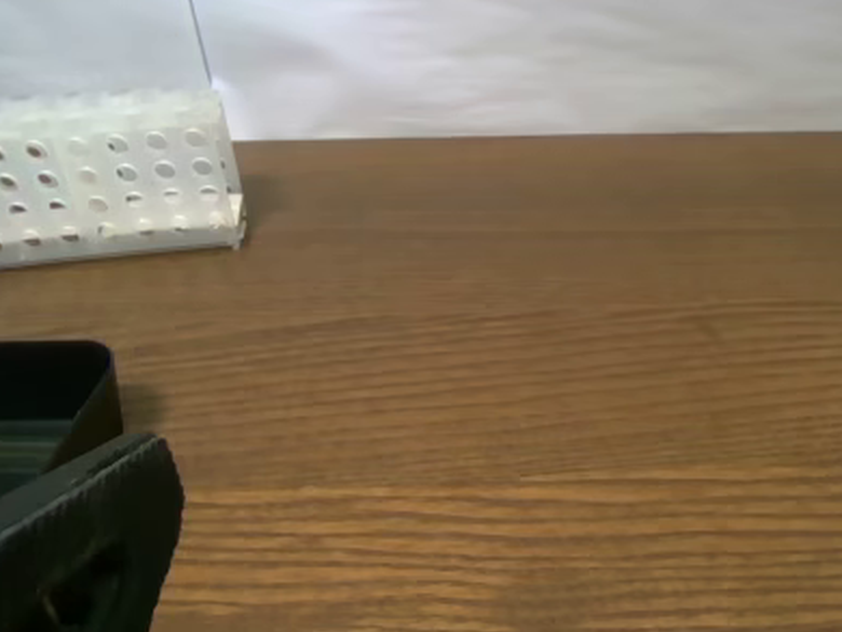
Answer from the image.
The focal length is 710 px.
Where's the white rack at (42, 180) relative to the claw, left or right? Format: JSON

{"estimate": "left"}

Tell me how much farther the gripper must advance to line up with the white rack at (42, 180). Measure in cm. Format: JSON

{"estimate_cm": 32.0}

